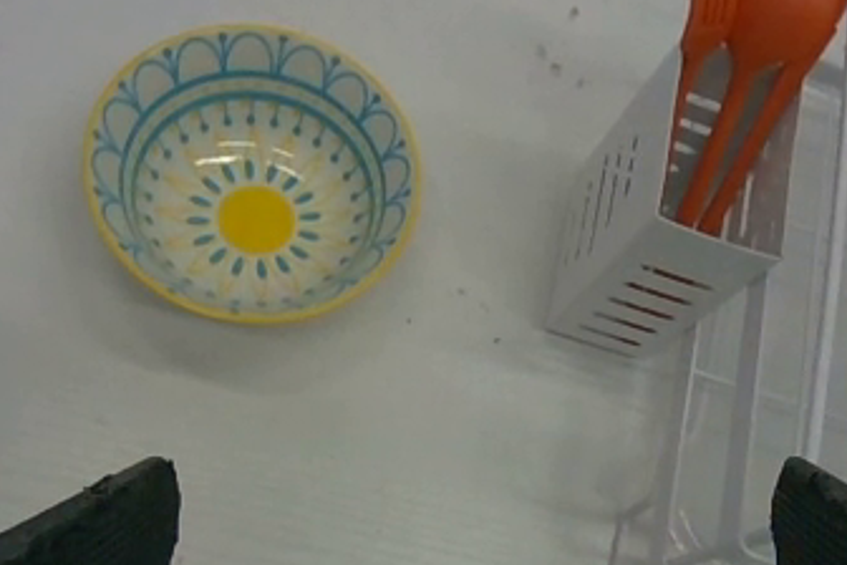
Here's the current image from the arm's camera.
Measured against the claw, the cutlery holder located at <639, 281> lies right.
In this image, the depth of the blue-patterned bowl located at <245, 157> is roughly 16 inches.
Only counting the approach direction, the cutlery holder located at <639, 281> is forward of the fingertip plane by 7 inches.
With respect to the fingers, the blue-patterned bowl located at <245, 157> is located on the left.
